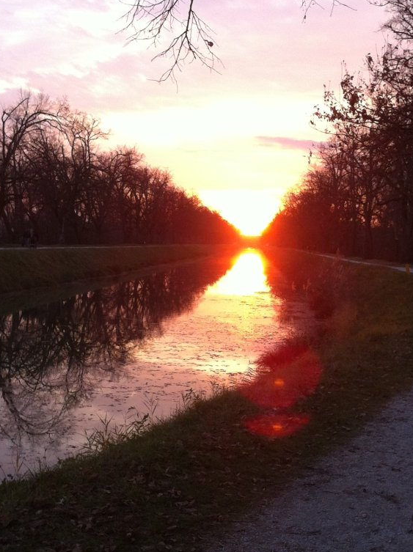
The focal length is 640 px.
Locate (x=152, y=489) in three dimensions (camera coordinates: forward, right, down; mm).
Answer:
(6608, -559, 2229)

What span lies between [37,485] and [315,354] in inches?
435

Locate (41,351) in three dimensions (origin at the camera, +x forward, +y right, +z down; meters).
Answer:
(20.15, -5.05, 2.36)

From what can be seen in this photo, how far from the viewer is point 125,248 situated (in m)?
66.8

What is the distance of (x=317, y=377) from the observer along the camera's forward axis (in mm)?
12180

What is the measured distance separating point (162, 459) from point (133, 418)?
13.9ft

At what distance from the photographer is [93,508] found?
6143 mm

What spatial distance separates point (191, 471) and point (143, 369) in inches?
369

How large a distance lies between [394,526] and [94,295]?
33.3 metres

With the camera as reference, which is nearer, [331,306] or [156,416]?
[156,416]

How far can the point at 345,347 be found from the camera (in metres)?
15.9

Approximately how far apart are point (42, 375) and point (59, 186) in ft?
179

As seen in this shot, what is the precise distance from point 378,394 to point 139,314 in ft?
65.3

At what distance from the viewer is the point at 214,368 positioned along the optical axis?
53.2 feet

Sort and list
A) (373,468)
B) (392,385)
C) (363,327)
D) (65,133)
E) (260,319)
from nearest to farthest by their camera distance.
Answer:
1. (373,468)
2. (392,385)
3. (363,327)
4. (260,319)
5. (65,133)

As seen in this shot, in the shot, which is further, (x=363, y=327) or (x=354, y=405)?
(x=363, y=327)

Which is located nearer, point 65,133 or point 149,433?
point 149,433

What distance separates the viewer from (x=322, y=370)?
12940 mm

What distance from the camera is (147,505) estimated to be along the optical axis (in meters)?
6.25

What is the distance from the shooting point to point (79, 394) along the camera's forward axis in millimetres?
13987

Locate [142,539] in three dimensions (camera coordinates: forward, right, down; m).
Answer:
(5.62, -0.57, 2.35)

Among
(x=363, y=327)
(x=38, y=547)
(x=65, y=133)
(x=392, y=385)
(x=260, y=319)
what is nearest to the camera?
(x=38, y=547)

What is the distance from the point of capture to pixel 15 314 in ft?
94.5
